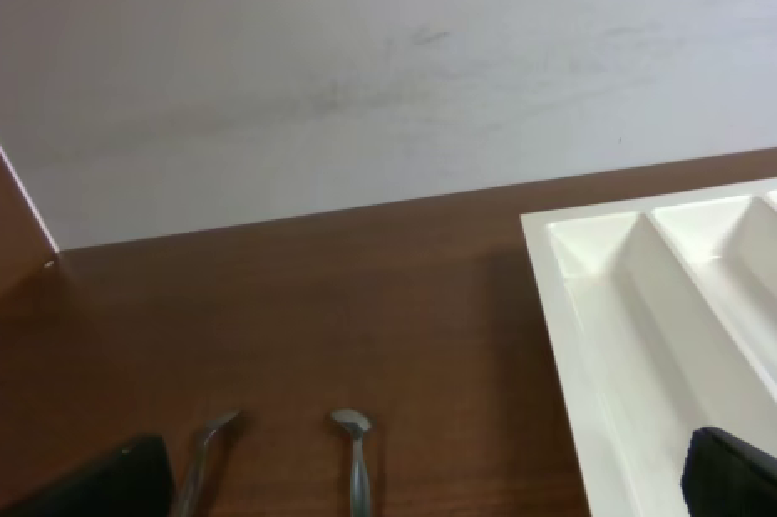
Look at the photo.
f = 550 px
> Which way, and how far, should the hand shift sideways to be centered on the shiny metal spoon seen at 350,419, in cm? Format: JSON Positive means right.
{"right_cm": -5.0}
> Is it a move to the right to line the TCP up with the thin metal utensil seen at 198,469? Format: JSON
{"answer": false}
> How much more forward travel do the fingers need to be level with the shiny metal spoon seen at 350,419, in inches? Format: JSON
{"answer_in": 7.4}
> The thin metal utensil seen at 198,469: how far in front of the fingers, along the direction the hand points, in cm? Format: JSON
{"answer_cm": 16.6}
